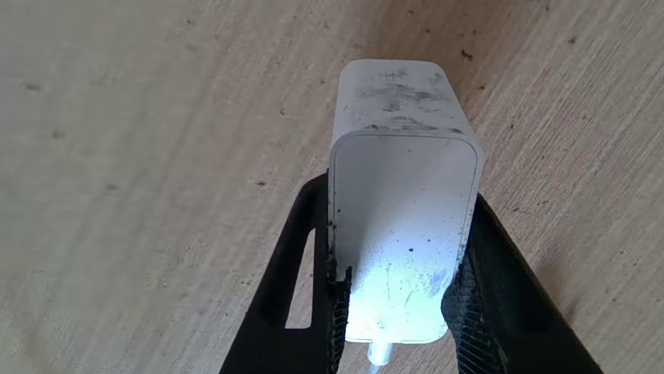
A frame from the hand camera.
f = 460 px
The range from the camera to the spot at pixel (358, 132) is 0.087 m.
The range from the camera to the spot at pixel (15, 199) is 0.155 m.
The range from the camera to the spot at pixel (260, 366) is 0.073 m.
The range from the camera to the spot at pixel (256, 256) is 0.154 m.
The range from the camera to the spot at pixel (61, 234) is 0.157 m.
The range from the camera to the spot at pixel (305, 160) is 0.144 m.
